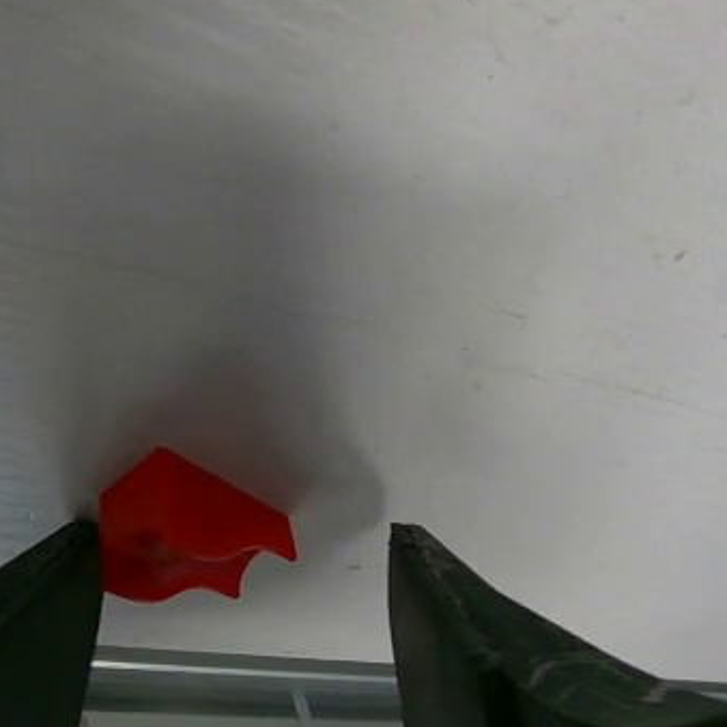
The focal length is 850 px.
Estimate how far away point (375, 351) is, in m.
0.131
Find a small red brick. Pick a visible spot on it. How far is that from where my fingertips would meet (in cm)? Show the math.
Where the fingertips would meet: pixel (241, 539), depth ≈ 14.9 cm
Small red brick: pixel (186, 530), depth ≈ 13.5 cm
Forward = object depth − fingertip depth = 13.5 − 14.9 = -1.4 cm
Right of the fingertips ≈ -0.8 cm
Down from the fingertips ≈ -0.3 cm
Straight-line distance = √(forward² + right² + down²) = √((-1.4)² + (-0.8)² + (-0.3)²) = 1.6 cm
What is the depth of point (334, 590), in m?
0.179
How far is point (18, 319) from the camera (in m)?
0.115
